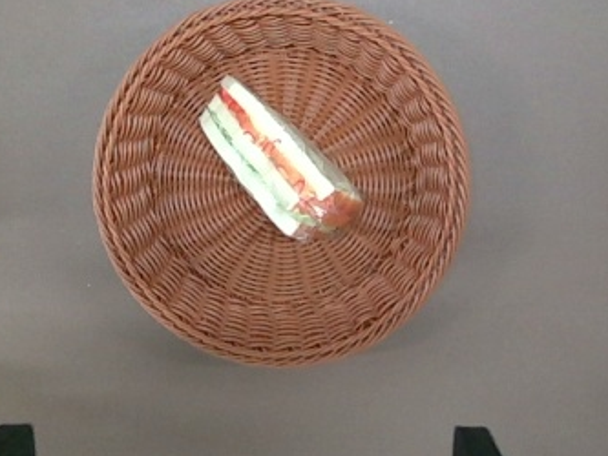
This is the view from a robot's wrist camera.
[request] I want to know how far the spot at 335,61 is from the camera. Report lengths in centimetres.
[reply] Depth: 57.3 cm.
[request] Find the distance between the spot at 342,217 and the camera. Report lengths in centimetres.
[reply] Looks like 51.5 cm.
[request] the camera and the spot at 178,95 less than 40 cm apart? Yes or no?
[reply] No
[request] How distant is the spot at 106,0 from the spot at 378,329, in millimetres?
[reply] Roughly 349 mm.
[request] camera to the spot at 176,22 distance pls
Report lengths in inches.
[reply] The spot at 176,22 sits about 20.6 in away.
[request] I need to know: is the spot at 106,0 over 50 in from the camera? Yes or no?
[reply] No
